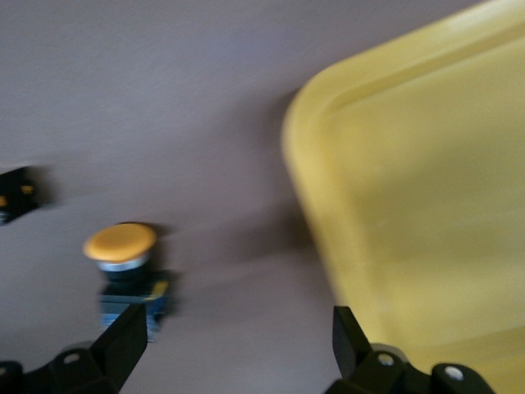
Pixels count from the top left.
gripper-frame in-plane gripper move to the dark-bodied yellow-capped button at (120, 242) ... 8.0 centimetres to the left / 2.7 centimetres up.
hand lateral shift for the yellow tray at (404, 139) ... 9.6 centimetres to the right.
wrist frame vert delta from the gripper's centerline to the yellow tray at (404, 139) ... 9.1 centimetres up.
